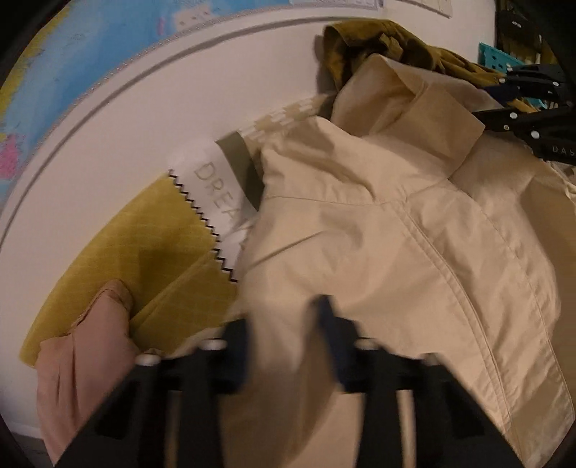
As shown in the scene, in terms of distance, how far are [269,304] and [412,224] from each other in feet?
0.41

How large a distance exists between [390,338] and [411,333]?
0.048ft

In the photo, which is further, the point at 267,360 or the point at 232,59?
the point at 232,59

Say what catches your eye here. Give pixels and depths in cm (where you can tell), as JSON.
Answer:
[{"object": "wall map", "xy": [89, 54]}, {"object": "mustard-yellow cloth", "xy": [136, 252], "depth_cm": 20.3}, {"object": "pink garment", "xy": [82, 360]}, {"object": "cream jacket", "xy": [396, 245], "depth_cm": 14.1}, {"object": "olive-brown garment", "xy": [381, 40]}, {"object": "white printed panel", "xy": [215, 187], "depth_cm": 22.0}]

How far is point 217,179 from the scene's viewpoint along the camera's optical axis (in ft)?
0.72

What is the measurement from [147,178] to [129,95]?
3.65 inches

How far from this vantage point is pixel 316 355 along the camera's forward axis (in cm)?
8.5

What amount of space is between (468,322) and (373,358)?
0.10 meters

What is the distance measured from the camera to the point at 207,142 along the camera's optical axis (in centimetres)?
20.2

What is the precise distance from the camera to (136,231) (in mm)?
200

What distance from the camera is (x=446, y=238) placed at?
138 mm

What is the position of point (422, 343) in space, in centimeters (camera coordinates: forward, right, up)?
(10.2, 7.9, -5.8)

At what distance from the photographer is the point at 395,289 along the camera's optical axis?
126 mm

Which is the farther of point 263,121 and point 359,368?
point 263,121

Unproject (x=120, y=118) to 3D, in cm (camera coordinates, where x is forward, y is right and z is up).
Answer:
(13.0, -15.0, 11.3)

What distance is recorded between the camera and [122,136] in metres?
0.14

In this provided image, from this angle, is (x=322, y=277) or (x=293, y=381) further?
(x=322, y=277)

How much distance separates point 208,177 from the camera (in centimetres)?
21.6
